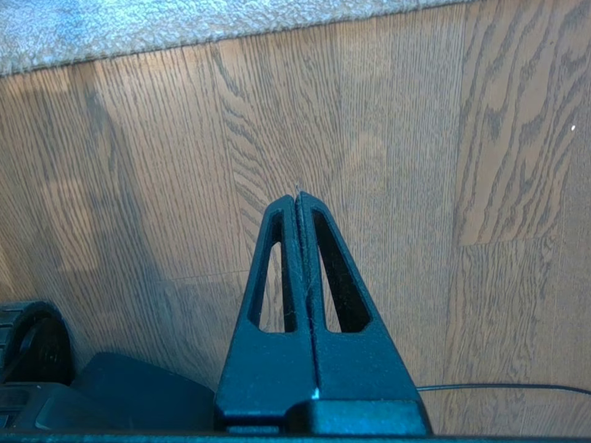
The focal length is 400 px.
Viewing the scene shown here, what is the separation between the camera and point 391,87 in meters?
0.419

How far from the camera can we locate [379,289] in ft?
1.703

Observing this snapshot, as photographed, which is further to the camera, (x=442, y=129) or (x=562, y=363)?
(x=562, y=363)

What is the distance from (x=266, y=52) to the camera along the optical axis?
1.309 ft

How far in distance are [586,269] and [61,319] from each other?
2.247ft

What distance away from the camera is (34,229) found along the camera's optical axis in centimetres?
46.5

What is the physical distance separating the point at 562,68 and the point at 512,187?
0.422 feet

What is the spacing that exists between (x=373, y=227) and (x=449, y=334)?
0.198 meters

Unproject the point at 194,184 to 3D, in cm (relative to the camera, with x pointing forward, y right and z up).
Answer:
(45.2, -11.8, 4.2)

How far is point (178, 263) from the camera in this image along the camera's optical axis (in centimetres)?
49.4

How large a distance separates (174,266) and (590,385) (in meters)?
0.612

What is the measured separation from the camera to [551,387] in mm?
596

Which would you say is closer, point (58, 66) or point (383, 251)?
point (58, 66)

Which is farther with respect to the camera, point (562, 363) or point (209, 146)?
point (562, 363)

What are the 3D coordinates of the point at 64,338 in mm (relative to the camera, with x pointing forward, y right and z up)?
(510, -313, -159)

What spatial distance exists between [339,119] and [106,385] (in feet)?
1.354

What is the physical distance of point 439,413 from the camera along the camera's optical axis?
611 millimetres

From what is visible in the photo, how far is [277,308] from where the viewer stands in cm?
52.8

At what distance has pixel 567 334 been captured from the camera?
0.562 meters

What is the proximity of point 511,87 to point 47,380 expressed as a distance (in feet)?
2.056

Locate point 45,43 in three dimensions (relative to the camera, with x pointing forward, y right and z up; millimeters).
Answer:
(374, -249, 177)

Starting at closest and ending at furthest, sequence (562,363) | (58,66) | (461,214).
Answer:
1. (58,66)
2. (461,214)
3. (562,363)

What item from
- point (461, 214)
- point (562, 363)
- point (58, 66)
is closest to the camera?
point (58, 66)
